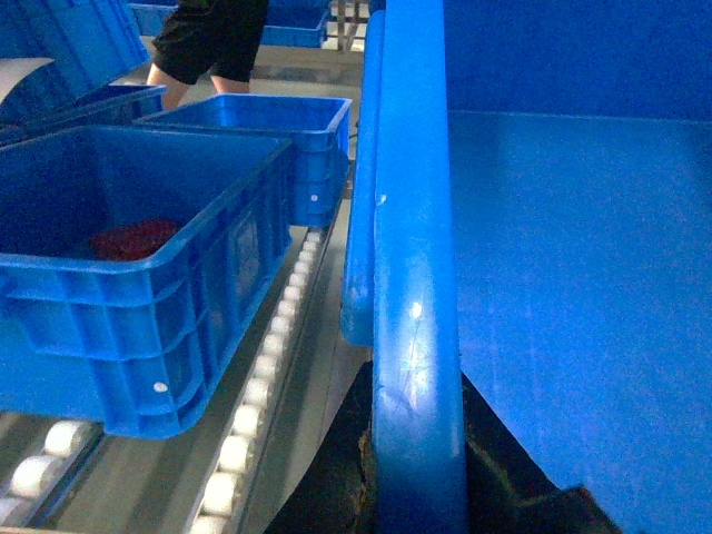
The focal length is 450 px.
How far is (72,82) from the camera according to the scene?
0.771 m

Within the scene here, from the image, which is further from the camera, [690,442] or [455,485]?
[690,442]

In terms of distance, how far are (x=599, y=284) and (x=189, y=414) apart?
0.321 m

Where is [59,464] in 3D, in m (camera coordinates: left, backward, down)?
(0.259, -0.383, 0.159)

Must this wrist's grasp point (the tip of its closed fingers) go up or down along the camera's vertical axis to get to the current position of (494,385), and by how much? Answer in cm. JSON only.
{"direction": "down", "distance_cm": 3.4}

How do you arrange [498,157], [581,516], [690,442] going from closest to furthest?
[581,516] → [690,442] → [498,157]

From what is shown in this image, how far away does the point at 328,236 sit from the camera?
78.0 cm

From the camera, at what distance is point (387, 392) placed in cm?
7.4

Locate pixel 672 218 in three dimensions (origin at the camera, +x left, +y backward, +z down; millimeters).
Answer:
(-194, -286, -37)

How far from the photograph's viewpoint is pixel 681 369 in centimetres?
24.4

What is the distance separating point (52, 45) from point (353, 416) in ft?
3.039

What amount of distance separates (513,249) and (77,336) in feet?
0.965

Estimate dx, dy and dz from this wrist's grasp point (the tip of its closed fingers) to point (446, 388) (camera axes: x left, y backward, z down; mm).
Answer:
(-5, 23, -4)

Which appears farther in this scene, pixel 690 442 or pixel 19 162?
pixel 19 162

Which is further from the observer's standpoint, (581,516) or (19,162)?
(19,162)

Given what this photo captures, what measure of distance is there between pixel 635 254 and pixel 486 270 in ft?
0.307

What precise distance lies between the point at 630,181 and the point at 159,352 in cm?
34.3

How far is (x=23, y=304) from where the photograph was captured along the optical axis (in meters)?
0.304

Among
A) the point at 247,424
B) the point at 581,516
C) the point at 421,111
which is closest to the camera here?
the point at 581,516

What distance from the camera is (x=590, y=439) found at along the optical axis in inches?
8.83

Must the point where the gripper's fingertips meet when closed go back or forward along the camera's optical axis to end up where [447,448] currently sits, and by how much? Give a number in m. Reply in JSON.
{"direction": "back", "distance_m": 0.030}

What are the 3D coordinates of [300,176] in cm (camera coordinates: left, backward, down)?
(10.0, -70.3, -15.7)

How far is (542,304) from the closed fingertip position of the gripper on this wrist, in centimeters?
18.4

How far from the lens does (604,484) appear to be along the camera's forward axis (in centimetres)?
21.4

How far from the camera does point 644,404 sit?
23.5cm

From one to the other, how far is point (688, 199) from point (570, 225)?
0.269ft

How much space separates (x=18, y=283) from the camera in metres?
0.293
